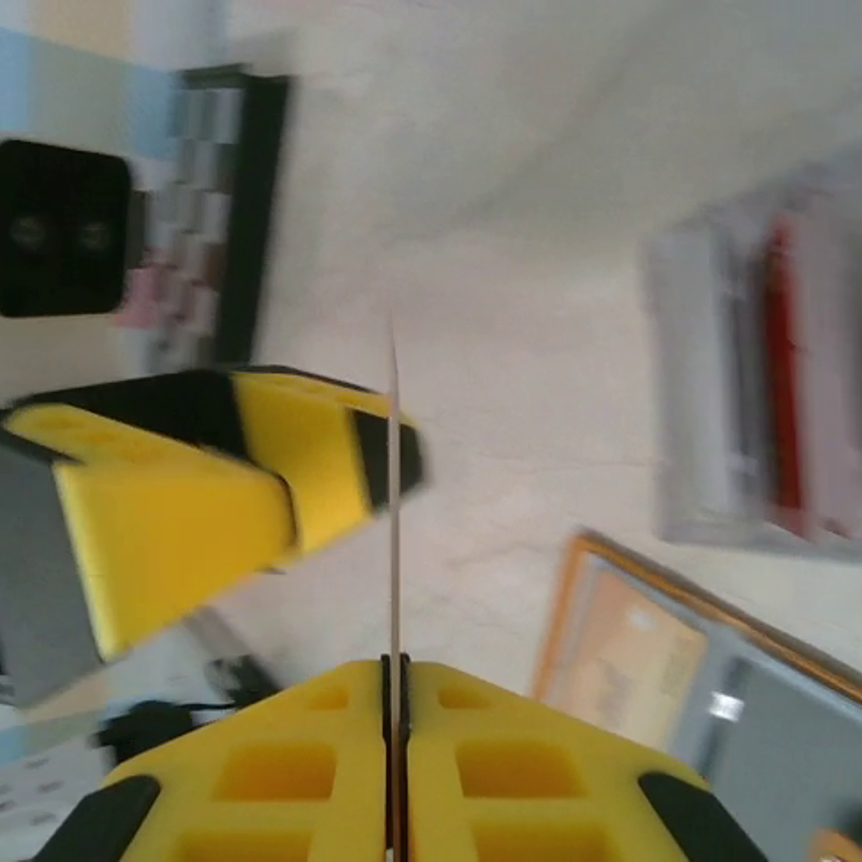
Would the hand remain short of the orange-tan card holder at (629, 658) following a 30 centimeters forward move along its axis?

No

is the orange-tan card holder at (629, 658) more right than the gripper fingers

Yes

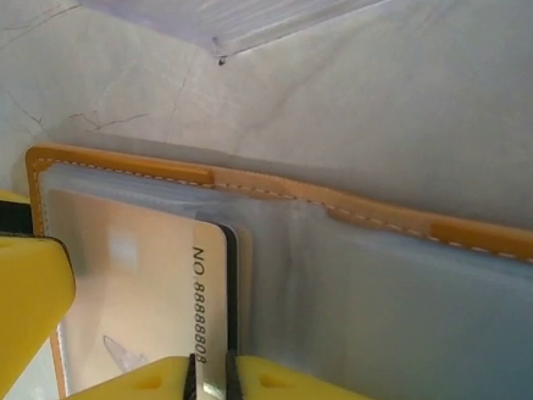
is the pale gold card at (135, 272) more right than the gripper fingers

No

